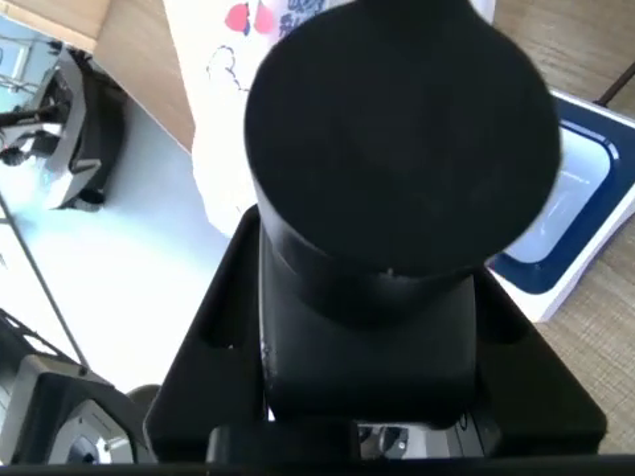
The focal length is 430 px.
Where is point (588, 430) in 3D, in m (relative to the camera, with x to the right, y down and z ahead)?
(0.044, 0.031, 0.071)

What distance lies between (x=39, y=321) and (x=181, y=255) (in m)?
1.123

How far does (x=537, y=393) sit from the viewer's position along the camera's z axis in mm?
76

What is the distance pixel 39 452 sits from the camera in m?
0.504

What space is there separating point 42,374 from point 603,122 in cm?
59.6

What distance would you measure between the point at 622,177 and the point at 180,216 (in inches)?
57.81

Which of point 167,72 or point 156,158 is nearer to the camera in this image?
point 167,72

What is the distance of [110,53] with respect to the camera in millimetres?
607

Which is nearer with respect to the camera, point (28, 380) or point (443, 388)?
point (443, 388)

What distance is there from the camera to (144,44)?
55.2 centimetres

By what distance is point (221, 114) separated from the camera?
344 millimetres

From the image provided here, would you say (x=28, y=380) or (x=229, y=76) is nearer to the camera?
(x=229, y=76)

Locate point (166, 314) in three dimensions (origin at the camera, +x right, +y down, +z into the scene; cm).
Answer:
(-55.5, 27.9, 157.3)

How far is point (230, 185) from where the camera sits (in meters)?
0.310

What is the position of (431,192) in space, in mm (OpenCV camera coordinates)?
(13, -5, 49)

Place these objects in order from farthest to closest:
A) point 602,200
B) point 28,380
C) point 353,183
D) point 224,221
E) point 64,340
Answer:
point 64,340
point 28,380
point 224,221
point 602,200
point 353,183

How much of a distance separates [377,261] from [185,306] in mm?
1549

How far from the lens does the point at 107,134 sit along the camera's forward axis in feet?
5.803

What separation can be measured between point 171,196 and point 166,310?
1.373 ft

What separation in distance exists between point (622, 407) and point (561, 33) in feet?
0.738

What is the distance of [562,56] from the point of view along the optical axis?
27.2 cm

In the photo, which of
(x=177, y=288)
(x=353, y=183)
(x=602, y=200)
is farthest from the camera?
(x=177, y=288)

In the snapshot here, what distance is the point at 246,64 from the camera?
1.249 ft
